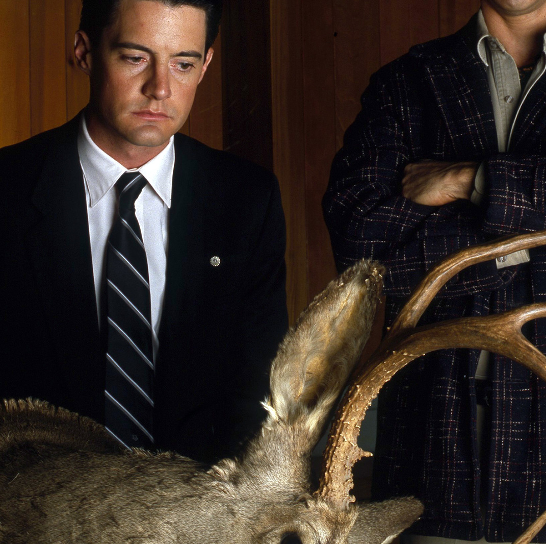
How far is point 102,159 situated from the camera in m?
1.57

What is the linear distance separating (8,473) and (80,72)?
2358 mm

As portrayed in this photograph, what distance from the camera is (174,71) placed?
1436 millimetres

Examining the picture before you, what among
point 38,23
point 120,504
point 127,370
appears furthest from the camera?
point 38,23

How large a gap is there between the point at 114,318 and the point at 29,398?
0.23 m

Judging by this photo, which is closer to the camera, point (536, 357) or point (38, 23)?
point (536, 357)

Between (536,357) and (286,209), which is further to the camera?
(286,209)

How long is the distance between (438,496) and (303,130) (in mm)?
2153

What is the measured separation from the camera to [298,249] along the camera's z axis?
357 cm

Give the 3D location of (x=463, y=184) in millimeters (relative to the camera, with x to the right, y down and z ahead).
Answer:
(316, -145, 1588)

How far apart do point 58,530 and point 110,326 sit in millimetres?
497

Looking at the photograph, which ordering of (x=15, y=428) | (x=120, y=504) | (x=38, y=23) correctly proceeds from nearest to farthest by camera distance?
(x=120, y=504)
(x=15, y=428)
(x=38, y=23)

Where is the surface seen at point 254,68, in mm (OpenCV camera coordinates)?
(-66, -733, 3468)

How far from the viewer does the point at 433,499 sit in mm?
1623

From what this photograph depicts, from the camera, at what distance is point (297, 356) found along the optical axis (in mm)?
1074

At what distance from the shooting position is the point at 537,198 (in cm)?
152

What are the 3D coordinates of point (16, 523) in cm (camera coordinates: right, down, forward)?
(-28, 27, 106)

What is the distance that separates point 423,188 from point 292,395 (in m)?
0.65

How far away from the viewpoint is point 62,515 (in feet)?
3.39

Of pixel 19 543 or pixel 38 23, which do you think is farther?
pixel 38 23

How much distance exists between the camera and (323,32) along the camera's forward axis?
3580 mm

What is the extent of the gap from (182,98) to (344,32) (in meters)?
2.29

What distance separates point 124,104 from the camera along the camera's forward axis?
144 centimetres
